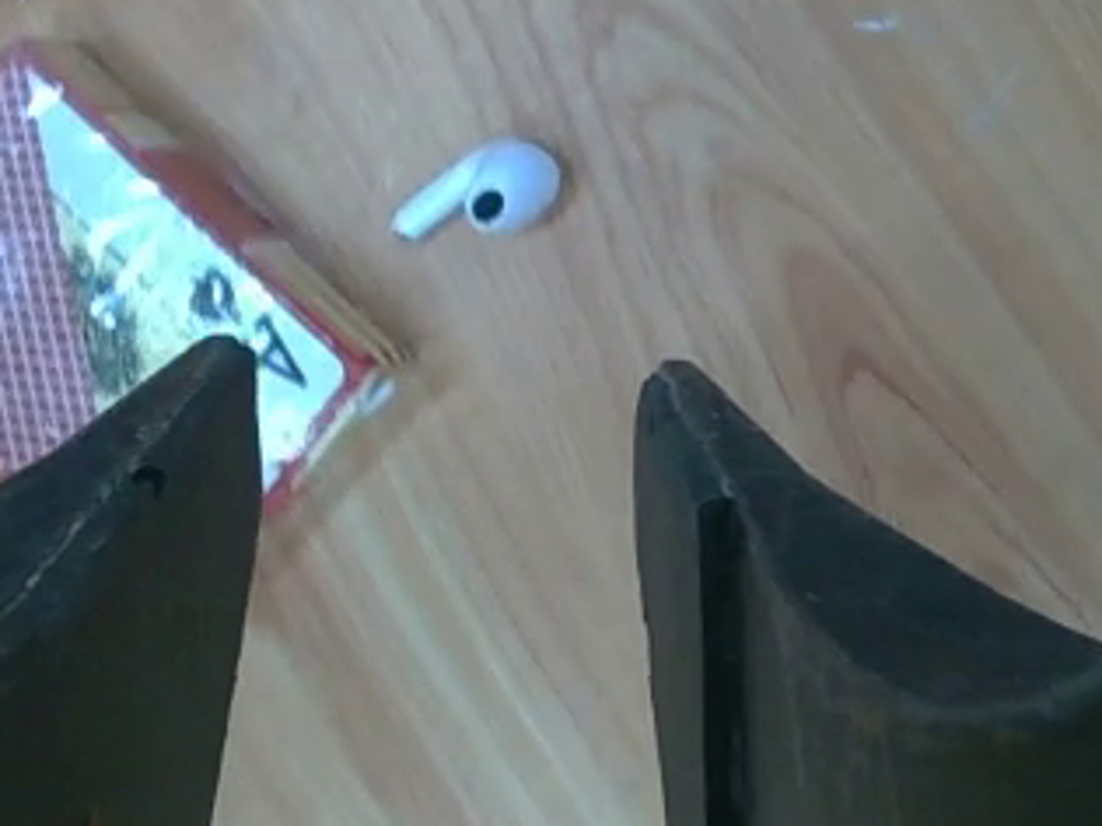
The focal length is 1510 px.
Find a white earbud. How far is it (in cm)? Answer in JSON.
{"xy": [491, 190], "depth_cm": 26.3}
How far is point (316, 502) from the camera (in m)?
0.277
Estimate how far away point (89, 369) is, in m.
0.265
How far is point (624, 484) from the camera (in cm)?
26.2
